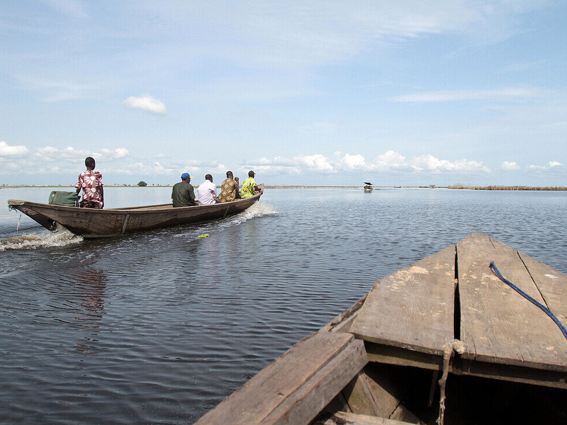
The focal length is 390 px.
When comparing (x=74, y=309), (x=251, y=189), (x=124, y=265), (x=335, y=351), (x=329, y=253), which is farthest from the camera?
(x=251, y=189)

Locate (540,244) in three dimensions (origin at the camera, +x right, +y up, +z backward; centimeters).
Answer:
(765, -96, -1189)

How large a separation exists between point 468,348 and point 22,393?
3488 millimetres

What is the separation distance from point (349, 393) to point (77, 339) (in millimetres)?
3508

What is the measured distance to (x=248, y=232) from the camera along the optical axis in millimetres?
14016

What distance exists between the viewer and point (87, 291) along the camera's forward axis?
6451 mm

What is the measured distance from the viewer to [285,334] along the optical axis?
4591 mm

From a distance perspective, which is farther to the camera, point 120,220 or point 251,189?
point 251,189

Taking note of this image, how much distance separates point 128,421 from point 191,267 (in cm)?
552

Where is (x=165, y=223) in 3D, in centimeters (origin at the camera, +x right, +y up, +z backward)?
(-414, -39, -1367)

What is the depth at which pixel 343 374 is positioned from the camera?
2018mm

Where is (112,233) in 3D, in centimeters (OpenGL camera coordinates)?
(-523, -64, -1195)

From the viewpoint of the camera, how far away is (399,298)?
293cm

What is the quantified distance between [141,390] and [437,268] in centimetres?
290

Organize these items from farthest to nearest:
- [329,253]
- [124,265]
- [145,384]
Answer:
[329,253] > [124,265] > [145,384]

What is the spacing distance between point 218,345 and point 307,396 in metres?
2.73

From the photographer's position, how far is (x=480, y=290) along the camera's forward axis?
10.4 ft

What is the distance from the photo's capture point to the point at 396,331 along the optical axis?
2.32 metres

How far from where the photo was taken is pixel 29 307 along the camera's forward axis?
18.3 ft

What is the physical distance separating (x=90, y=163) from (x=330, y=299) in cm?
858

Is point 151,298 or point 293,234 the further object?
point 293,234

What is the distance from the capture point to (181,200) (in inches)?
595

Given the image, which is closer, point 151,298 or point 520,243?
point 151,298
